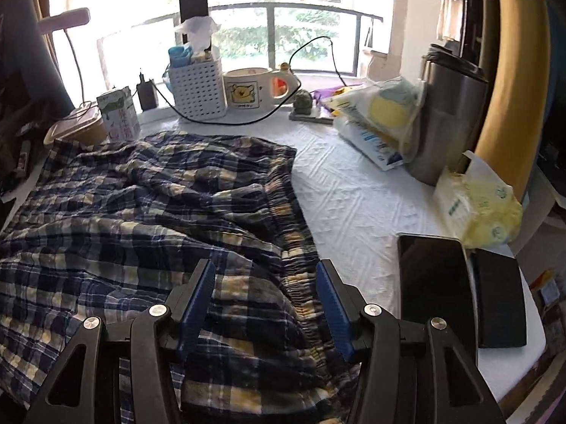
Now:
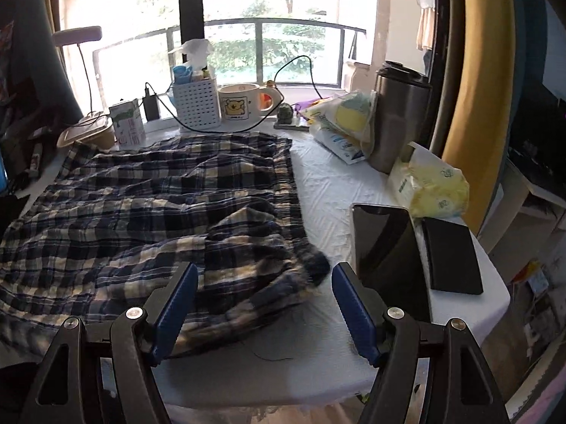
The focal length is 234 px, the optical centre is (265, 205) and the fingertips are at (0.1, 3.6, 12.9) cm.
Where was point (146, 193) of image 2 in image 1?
[128, 207]
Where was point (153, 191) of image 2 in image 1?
[135, 204]
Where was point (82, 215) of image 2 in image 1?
[51, 235]
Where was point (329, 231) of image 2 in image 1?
[364, 271]
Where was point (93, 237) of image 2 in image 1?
[62, 264]
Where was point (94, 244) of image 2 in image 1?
[63, 274]
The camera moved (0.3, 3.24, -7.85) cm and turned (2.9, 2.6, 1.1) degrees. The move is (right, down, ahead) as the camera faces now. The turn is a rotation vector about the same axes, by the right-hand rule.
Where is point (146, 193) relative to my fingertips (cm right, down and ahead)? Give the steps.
Match in image 1: (128, 207)
Lens distortion: too large to triangulate
Depth by eye ≈ 28.1 cm
Right of the camera ≈ -15.7 cm
Down from the camera ≈ -1.6 cm
From the fingertips = (right, down, depth) - fingertips = (-15.7, -1.6, 28.1) - (0.1, 3.6, 12.9) = (-15.8, -5.2, 15.2) cm
If I closed now, would that point be between the fingertips? no
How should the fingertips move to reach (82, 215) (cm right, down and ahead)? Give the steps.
Match in image 1: (51, 235)
Lens distortion: too large to triangulate
Depth by eye ≈ 24.0 cm
Right of the camera ≈ -24.3 cm
Down from the camera ≈ 1.3 cm
From the fingertips = (right, down, depth) - fingertips = (-24.3, 1.3, 24.0) - (0.1, 3.6, 12.9) = (-24.4, -2.3, 11.1) cm
If I closed now, would that point be between the fingertips? no
